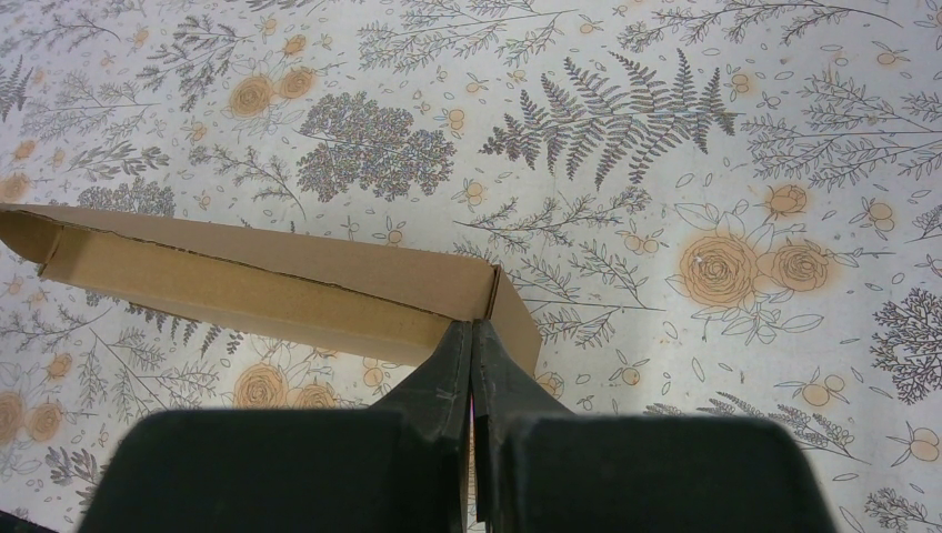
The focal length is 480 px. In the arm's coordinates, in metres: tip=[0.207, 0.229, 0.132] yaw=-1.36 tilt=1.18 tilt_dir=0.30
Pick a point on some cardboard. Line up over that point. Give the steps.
Cardboard: pixel (338, 294)
Going straight down, the gripper lands at: (529, 369)
Error right in the picture ≈ -0.050 m
Error up in the picture ≈ 0.017 m
Picture right, in the arm's axes = (cos(yaw), sin(yaw)) = (cos(-1.36), sin(-1.36)) = (0.209, -0.978)
Picture up, in the arm's axes = (-sin(yaw), cos(yaw)) = (0.978, 0.209)
Move = error right × picture right + error up × picture up = -0.050 × (0.209, -0.978) + 0.017 × (0.978, 0.209) = (0.006, 0.052) m
Goal = tip + move = (0.207, 0.229) + (0.006, 0.052) = (0.213, 0.281) m
Length of the move = √(0.006² + 0.052²) = 0.052 m
Lined up before the move (within 0.02 m)? 0.052 ≥ 0.02, so no
